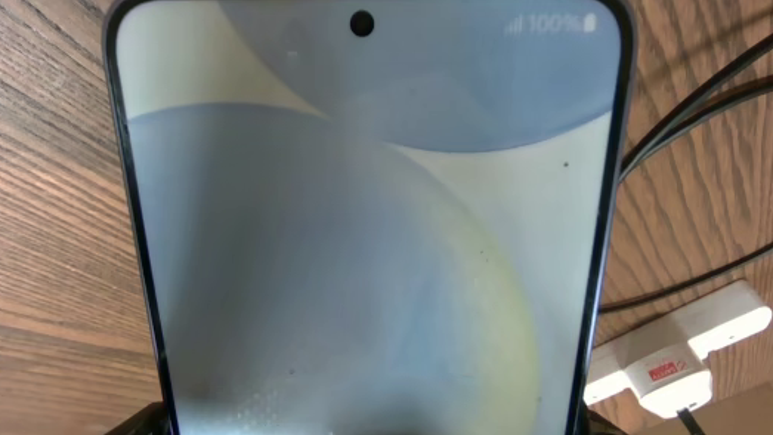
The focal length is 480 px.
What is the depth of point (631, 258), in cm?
27.8
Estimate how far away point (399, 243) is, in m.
0.076
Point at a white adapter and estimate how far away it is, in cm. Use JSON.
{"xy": [648, 361], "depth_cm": 34.0}
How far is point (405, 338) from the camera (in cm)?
8.1
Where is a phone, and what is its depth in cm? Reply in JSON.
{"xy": [371, 136], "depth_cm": 7.1}
